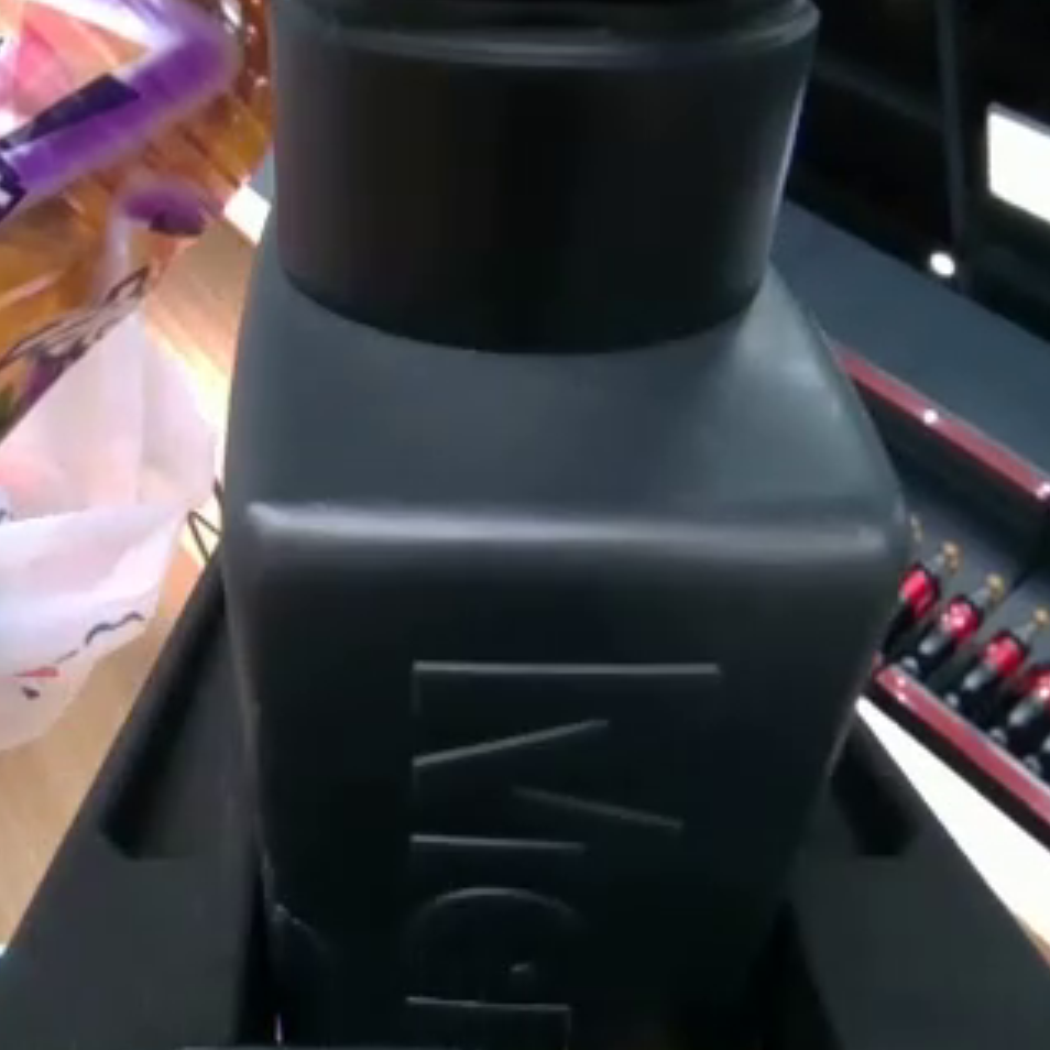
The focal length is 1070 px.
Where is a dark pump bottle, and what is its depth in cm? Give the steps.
Position in the image: (562, 549)
Edges: (222, 551), (903, 551)
Size in the image = 903 - 222 = 681 px
True size ≈ 3.4 cm
Distance = focal length · true size / size in the image = 1070 · 3.4 / 681 = 5.3 cm
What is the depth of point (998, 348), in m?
2.27
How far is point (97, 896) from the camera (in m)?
0.08
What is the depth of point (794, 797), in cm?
6.3
